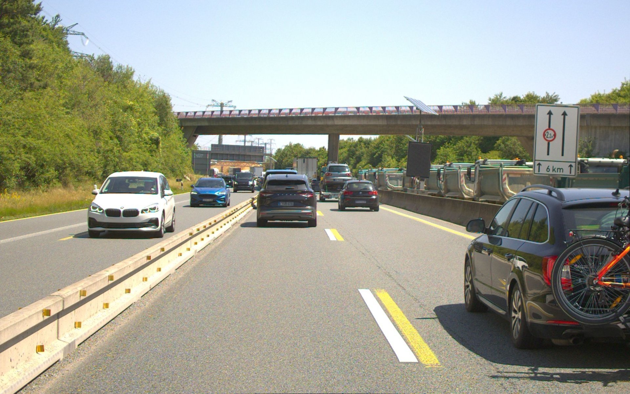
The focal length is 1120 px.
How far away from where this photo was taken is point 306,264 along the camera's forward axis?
63.9ft

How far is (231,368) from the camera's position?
29.2ft

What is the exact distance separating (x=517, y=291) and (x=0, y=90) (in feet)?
133

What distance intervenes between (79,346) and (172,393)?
179 cm

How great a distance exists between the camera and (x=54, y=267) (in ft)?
58.9

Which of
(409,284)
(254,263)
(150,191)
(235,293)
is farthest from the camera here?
(150,191)

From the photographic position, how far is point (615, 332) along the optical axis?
8168 mm

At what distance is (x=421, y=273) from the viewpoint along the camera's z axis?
58.6ft

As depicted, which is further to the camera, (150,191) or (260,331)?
(150,191)

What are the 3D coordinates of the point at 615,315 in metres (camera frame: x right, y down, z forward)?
(2.20, 0.88, 8.18)

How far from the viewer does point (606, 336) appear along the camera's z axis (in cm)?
810

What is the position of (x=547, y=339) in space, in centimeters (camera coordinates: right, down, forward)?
(194, 120, 927)

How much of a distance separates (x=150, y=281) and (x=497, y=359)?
19.2ft

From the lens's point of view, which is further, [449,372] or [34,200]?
[34,200]

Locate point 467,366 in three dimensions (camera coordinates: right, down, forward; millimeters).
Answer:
(1248, 1391, 9088)

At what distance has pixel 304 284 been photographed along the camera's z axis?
51.8 feet

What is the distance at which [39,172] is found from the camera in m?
58.6

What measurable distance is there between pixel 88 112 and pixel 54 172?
64.2 feet

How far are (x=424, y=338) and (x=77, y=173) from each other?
2270 inches

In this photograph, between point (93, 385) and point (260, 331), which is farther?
point (260, 331)

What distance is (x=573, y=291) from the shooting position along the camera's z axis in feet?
26.5

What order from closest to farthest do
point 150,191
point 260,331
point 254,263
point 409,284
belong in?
1. point 260,331
2. point 409,284
3. point 254,263
4. point 150,191

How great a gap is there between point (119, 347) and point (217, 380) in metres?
1.93
